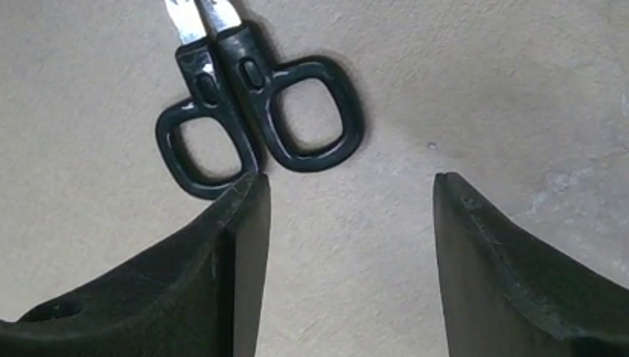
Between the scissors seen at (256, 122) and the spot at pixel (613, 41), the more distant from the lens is the scissors seen at (256, 122).
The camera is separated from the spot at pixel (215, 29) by 7.4 inches.
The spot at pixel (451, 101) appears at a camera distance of 7.0 inches.
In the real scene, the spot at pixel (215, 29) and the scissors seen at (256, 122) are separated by 1.1 inches, point to point.
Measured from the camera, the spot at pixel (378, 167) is 7.6 inches away.
